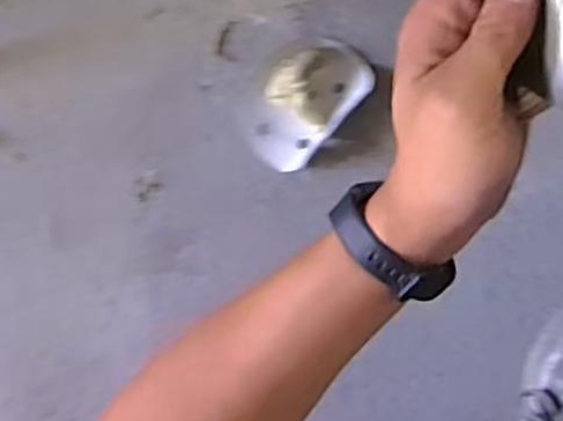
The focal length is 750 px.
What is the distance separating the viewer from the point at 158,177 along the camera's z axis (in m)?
0.662

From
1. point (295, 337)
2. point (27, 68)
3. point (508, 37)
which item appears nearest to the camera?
point (508, 37)

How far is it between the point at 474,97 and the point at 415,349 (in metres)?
0.438

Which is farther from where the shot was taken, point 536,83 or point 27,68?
point 27,68

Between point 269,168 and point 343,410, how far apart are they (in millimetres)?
231

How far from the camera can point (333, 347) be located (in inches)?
14.46

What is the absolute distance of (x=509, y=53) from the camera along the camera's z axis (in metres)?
0.289

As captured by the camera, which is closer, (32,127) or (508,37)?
(508,37)

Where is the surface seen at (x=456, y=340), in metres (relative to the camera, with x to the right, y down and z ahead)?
(0.158, 0.118, 0.685)

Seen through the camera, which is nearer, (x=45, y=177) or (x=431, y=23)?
(x=431, y=23)

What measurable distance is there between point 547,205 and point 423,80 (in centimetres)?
41.7

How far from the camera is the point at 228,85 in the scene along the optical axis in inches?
25.64

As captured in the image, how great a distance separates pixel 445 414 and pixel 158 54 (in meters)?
0.412

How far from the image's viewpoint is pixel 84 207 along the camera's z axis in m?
0.662

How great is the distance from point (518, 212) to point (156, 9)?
36.5 cm

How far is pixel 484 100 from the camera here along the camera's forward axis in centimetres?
28.7

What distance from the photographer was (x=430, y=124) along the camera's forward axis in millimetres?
295

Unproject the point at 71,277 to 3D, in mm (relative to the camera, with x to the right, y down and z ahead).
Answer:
(-187, 59, 672)

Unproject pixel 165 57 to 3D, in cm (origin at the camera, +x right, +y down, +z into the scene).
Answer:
(-9.9, -13.2, 64.5)

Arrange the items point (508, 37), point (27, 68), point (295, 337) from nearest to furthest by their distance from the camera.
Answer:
point (508, 37) < point (295, 337) < point (27, 68)

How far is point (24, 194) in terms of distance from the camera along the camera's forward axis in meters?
0.656

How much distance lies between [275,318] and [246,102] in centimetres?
32.8

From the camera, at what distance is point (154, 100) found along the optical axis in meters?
0.651
